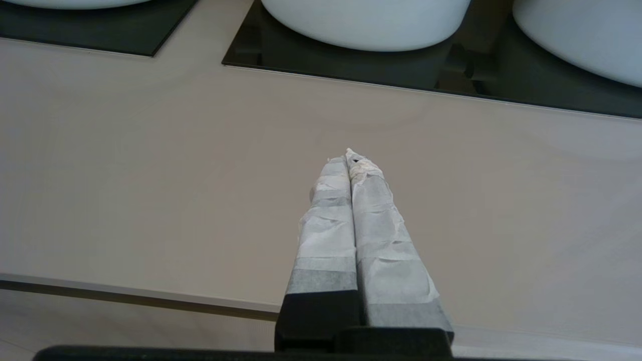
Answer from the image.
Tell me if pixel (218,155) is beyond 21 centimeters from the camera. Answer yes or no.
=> yes
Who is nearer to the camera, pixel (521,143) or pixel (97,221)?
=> pixel (97,221)
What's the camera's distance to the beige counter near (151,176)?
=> approximately 28 centimeters
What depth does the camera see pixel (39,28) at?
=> approximately 39 centimeters
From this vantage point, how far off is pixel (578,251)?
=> approximately 26 centimeters
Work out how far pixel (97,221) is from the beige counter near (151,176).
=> approximately 5 centimeters
